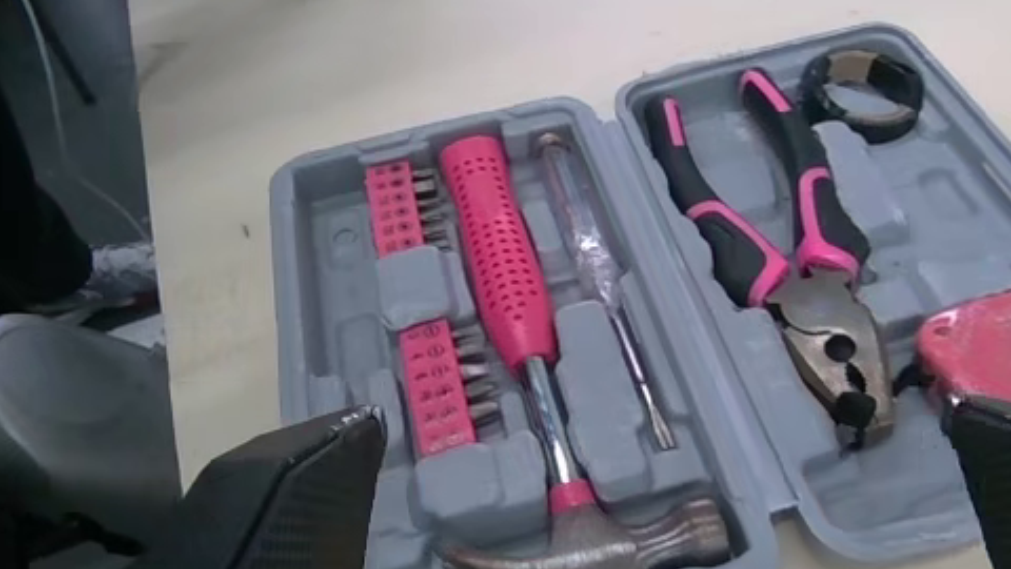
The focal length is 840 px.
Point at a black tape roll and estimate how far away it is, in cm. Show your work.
Location: (887, 74)
Edges: (803, 76), (920, 111)
Size in pixels = sqrt((920 - 803)^2 + (111 - 76)^2) = 122 px
True size ≈ 4.4 cm
Depth = focal length * true size / size in pixels = 840 * 4.4 / 122 = 30.3 cm
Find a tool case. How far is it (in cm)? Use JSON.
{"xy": [967, 211], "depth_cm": 27.4}
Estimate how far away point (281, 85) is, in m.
0.370
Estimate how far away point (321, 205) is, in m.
0.308
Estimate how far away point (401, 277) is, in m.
0.269
